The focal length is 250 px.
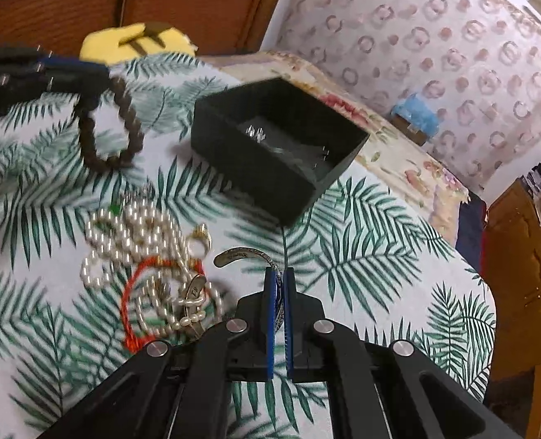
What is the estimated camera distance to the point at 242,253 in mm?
166

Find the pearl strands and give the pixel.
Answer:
(133, 239)

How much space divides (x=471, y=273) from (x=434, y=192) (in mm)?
837

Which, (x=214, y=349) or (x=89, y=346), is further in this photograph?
(x=89, y=346)

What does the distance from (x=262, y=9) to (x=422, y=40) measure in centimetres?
120.2

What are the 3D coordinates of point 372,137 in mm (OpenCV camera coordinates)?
(452, -364, 1021)

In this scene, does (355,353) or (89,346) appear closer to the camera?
(355,353)

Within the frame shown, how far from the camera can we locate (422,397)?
4.5 cm

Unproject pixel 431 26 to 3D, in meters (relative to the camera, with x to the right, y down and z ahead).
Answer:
(1.151, -1.387, 1.147)

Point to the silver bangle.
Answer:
(240, 256)

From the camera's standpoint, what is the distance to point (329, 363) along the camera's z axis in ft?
0.22

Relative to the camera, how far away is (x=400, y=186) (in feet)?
2.79

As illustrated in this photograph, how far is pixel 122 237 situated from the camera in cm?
15.3

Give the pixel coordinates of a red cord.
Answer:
(133,305)

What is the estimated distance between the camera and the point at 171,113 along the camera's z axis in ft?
0.85

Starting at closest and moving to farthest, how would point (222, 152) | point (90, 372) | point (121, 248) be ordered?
point (90, 372), point (121, 248), point (222, 152)

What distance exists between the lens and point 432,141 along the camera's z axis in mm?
1639

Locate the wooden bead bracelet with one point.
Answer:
(109, 124)

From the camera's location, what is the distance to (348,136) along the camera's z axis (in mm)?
255

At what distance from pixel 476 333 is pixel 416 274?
12.3cm

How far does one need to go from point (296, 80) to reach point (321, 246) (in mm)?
1128
